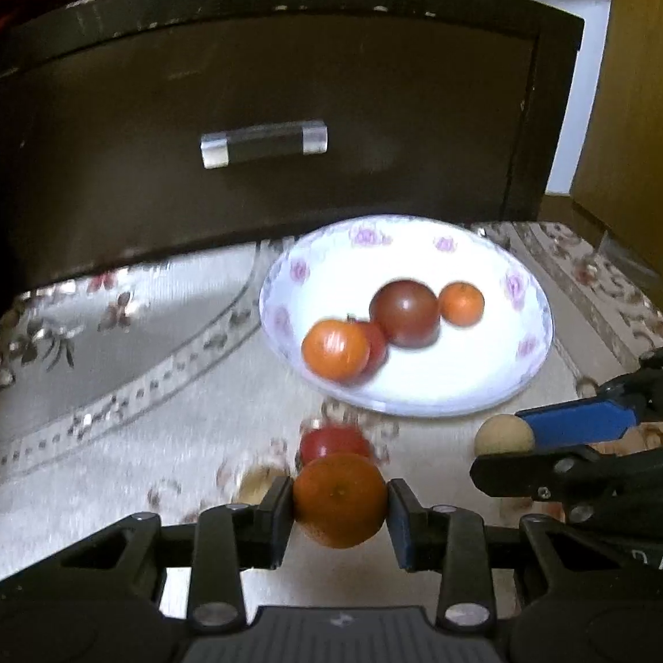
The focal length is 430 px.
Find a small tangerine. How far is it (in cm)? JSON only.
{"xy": [460, 303], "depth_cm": 25.3}
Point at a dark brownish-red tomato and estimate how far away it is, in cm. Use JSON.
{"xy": [404, 314], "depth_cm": 22.8}
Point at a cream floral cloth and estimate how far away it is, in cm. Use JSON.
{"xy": [66, 443], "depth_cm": 21.3}
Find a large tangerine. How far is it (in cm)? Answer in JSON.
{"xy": [340, 501], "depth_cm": 13.1}
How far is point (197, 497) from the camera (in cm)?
19.9
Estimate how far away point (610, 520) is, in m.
0.09
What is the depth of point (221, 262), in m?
0.31
